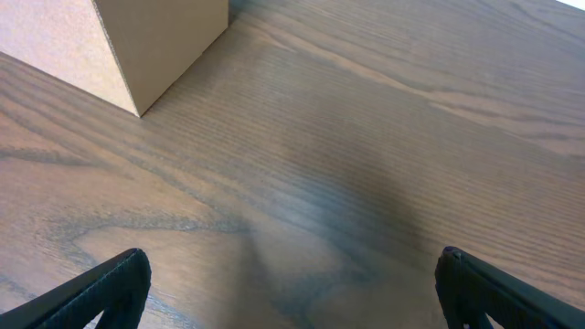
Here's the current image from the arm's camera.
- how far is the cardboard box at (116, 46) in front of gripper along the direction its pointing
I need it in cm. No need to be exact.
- ~11 centimetres
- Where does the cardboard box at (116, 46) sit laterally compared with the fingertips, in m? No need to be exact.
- 0.10 metres left
